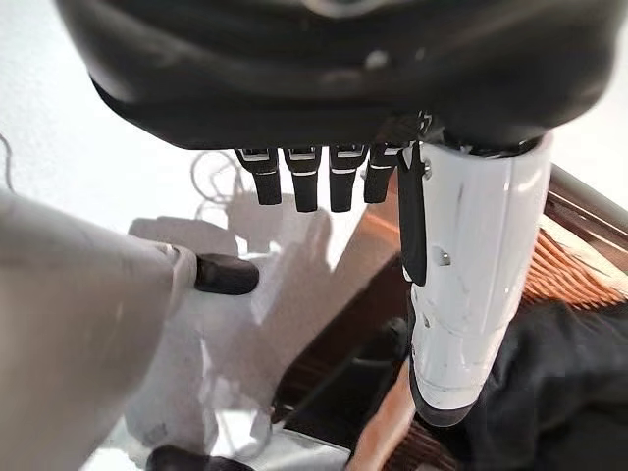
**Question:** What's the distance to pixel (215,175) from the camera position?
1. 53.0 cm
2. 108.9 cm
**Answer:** 1. 53.0 cm

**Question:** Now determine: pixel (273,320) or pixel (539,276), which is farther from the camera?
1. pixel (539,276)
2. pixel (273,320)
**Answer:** 2. pixel (273,320)

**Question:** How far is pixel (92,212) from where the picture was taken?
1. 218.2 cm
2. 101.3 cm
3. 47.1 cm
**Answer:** 3. 47.1 cm

